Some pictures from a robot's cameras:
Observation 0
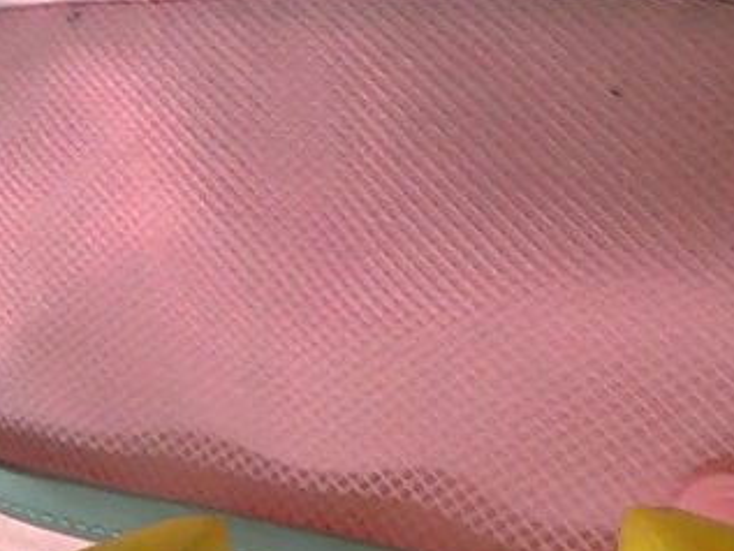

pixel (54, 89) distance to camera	17.4 cm.
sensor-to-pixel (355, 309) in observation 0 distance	14.9 cm.
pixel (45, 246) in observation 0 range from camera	17.4 cm.
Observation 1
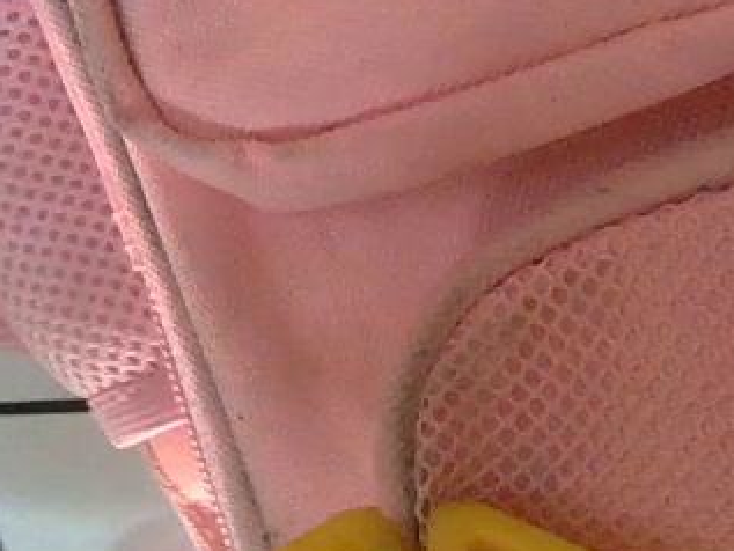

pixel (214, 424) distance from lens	11.4 cm.
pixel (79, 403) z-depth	23.5 cm.
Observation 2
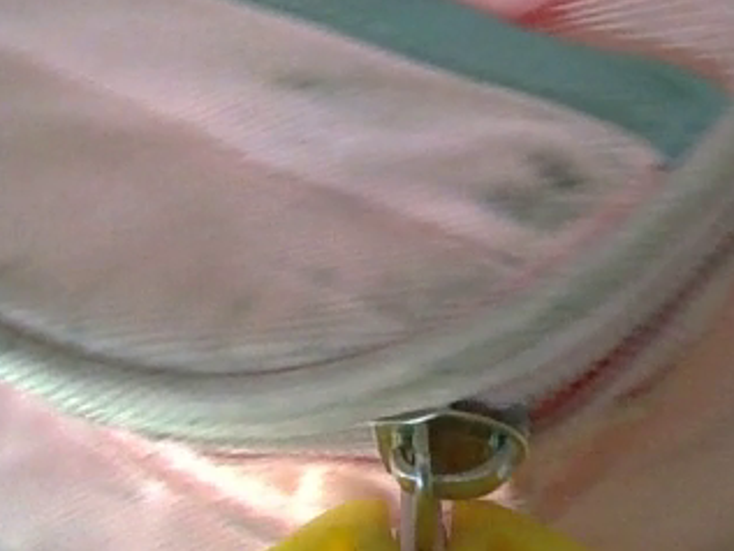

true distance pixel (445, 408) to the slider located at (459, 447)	0.5 cm.
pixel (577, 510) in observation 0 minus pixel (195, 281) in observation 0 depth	-2.5 cm.
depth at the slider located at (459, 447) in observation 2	9.9 cm.
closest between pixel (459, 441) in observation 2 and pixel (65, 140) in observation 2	Pixel (459, 441) in observation 2.
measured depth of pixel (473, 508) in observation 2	9.0 cm.
